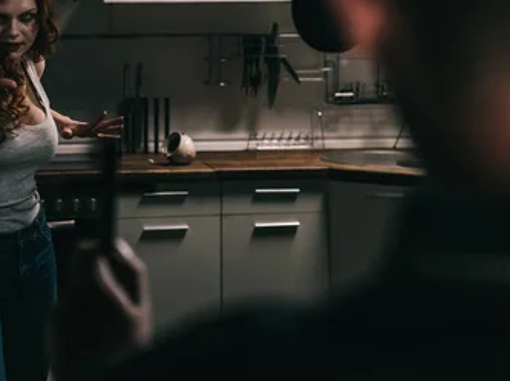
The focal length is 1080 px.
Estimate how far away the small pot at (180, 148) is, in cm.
399.4
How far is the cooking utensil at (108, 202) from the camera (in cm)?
102.1
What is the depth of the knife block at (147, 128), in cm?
433.6
